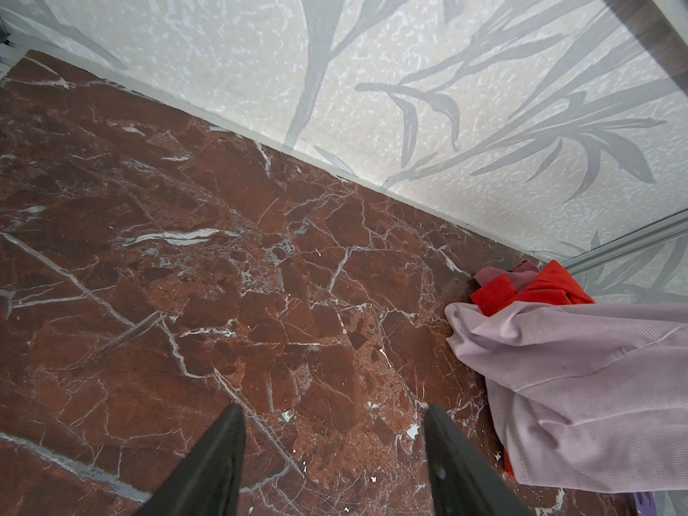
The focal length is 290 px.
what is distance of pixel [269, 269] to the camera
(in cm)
38cm
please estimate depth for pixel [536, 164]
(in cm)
55cm
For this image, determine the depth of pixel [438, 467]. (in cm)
8cm
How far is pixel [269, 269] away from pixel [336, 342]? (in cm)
13cm
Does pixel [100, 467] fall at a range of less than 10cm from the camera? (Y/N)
N
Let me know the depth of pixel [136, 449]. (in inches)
10in
